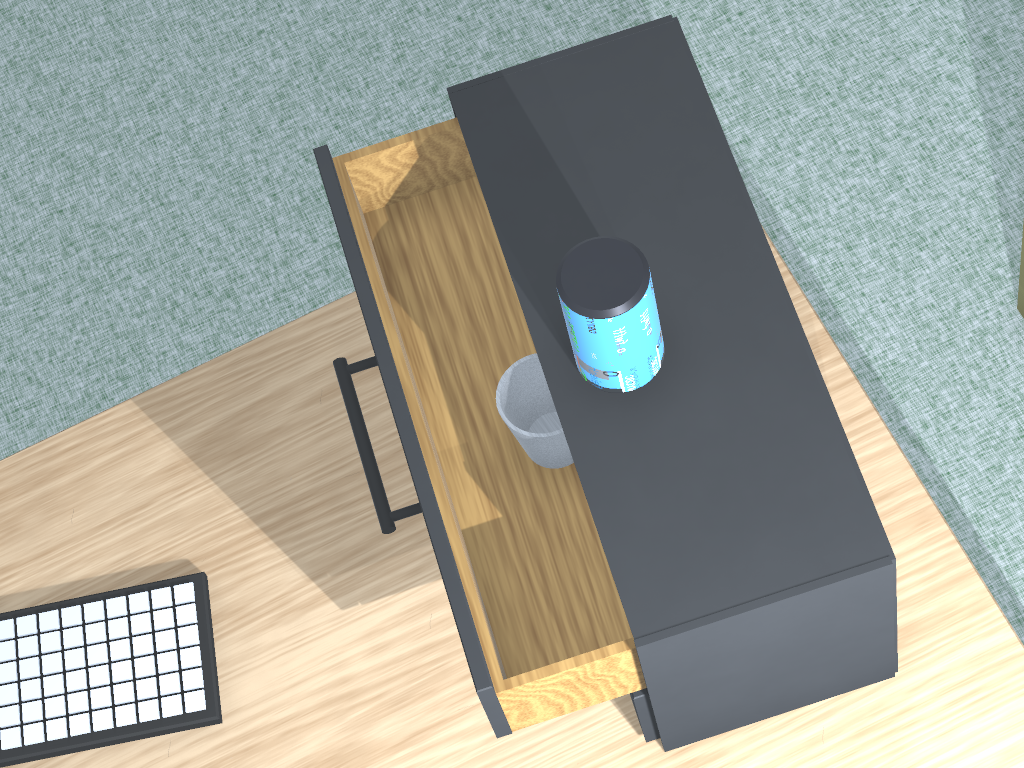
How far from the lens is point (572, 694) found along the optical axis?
178.8 cm

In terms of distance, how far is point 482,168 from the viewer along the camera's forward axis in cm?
191.9

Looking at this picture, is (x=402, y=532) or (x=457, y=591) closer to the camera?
(x=457, y=591)

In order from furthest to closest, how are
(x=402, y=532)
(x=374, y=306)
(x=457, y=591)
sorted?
(x=402, y=532)
(x=374, y=306)
(x=457, y=591)

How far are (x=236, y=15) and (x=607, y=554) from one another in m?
1.557

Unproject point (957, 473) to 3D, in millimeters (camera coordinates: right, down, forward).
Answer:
(487, 98, 2701)

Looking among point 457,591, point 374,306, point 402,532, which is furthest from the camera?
point 402,532

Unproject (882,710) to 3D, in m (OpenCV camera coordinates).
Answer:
(0.285, 0.251, 1.902)

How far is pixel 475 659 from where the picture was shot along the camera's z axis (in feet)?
5.708

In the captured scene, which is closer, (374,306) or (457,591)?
(457,591)

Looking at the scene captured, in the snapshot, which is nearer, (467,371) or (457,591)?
(457,591)

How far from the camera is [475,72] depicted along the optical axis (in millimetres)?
3039

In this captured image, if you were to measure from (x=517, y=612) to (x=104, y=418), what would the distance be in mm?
465

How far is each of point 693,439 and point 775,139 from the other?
1.208 m

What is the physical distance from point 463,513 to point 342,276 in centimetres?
106.8

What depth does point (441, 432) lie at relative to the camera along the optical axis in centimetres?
193.6

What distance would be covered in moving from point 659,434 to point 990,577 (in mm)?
956

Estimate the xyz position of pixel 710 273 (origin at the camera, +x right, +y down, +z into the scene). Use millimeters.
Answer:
(148, -83, 1847)

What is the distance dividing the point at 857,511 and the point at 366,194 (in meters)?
0.518

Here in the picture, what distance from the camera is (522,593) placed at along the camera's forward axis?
1.863 meters

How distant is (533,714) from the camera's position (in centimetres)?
179.9

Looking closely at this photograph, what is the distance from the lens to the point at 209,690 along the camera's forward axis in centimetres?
197.6

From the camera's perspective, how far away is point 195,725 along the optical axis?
1.970 meters
